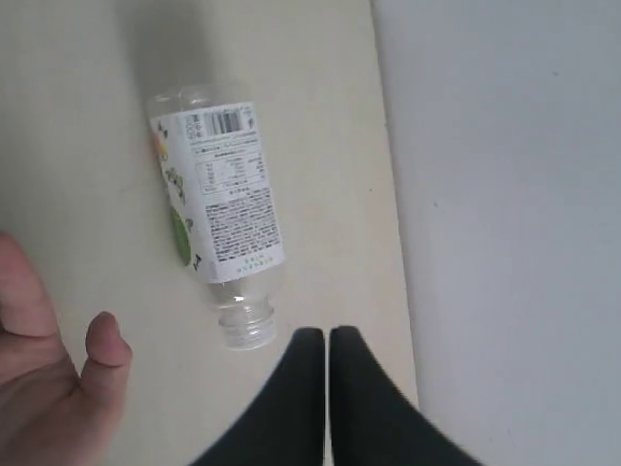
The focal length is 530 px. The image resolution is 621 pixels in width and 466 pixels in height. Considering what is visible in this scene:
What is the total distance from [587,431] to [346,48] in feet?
1.199

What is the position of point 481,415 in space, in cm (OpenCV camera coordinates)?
(15.2, 16.3, 47.7)

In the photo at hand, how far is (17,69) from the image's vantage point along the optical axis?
1.073ft

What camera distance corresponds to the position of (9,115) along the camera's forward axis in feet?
1.067

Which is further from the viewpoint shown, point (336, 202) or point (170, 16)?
point (336, 202)

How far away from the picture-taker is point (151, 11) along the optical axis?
374mm

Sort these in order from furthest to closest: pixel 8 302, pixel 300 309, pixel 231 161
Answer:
pixel 300 309, pixel 231 161, pixel 8 302

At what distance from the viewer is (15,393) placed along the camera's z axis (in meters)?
0.239

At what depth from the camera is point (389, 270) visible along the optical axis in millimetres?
516

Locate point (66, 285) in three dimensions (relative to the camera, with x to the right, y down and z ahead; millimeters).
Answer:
(-156, 34, 347)

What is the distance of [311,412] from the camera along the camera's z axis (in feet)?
0.274

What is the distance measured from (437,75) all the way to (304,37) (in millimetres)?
118

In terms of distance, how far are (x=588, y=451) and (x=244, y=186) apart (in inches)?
12.38

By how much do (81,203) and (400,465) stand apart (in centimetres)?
32.8

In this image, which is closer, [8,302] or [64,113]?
[8,302]

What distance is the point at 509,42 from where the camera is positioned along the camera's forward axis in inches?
15.09

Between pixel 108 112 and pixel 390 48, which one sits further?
pixel 390 48

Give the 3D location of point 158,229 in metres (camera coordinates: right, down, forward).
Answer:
(-0.108, -0.002, 0.381)

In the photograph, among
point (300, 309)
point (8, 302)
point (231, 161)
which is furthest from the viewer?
point (300, 309)

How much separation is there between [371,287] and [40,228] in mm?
286

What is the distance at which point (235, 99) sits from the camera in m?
0.413

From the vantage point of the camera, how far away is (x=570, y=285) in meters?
0.381

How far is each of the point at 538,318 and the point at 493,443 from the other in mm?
136
